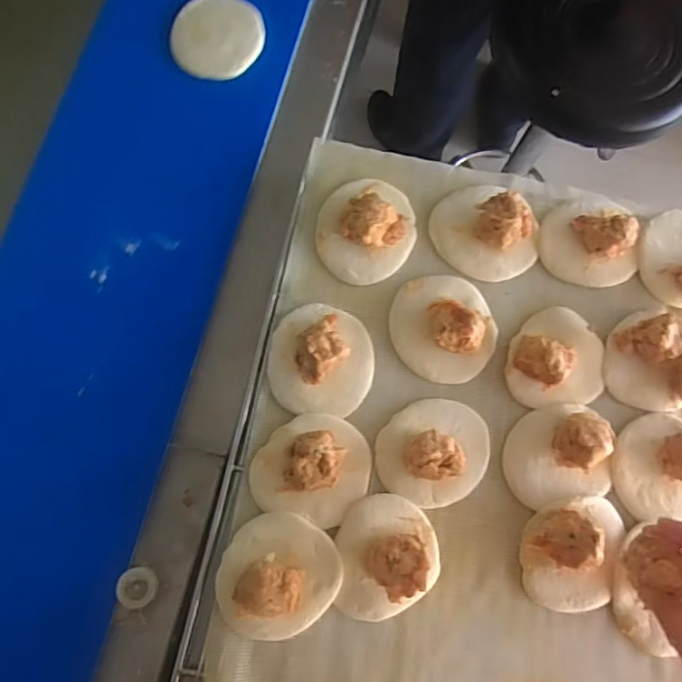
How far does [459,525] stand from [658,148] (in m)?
1.513

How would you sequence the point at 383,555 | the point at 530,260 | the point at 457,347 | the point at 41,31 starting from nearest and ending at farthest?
the point at 383,555 < the point at 457,347 < the point at 530,260 < the point at 41,31

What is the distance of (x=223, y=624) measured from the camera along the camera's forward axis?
0.410m

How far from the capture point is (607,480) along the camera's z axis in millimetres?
441

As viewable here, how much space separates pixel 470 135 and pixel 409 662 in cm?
125.8

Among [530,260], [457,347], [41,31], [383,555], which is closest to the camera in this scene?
[383,555]

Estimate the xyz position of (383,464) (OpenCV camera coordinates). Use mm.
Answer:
(34, 99, 439)

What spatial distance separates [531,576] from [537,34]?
734 millimetres

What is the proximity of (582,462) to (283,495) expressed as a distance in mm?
231

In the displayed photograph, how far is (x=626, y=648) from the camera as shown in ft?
1.365

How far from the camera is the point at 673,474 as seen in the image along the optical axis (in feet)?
1.436

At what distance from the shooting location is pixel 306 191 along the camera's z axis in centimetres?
49.5

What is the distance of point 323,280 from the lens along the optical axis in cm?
47.8

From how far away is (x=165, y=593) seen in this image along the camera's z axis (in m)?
0.454

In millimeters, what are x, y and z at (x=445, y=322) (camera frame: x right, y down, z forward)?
(83, -15, 438)

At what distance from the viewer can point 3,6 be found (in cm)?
133.2

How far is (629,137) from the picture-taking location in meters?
0.805

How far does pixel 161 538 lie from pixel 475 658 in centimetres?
26.8

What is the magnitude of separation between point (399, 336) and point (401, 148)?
978mm

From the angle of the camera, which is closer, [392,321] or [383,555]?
[383,555]

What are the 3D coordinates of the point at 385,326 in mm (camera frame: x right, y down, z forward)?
(38, -12, 474)

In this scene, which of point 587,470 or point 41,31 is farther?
point 41,31

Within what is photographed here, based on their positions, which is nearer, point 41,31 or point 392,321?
point 392,321
